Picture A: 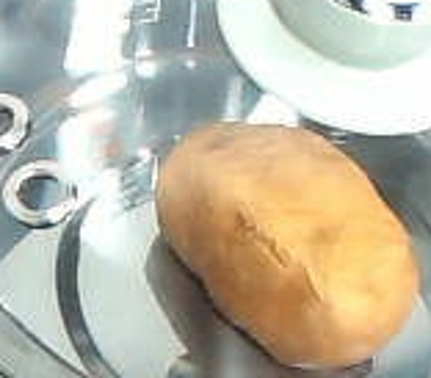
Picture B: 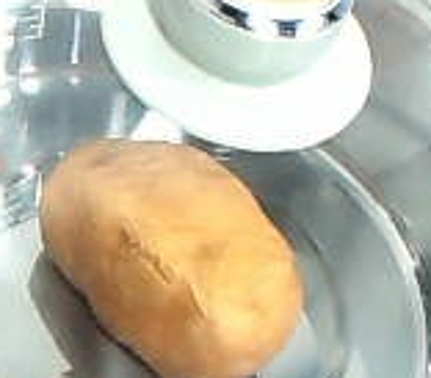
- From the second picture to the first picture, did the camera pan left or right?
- Left
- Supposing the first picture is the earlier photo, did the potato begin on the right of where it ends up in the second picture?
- Yes
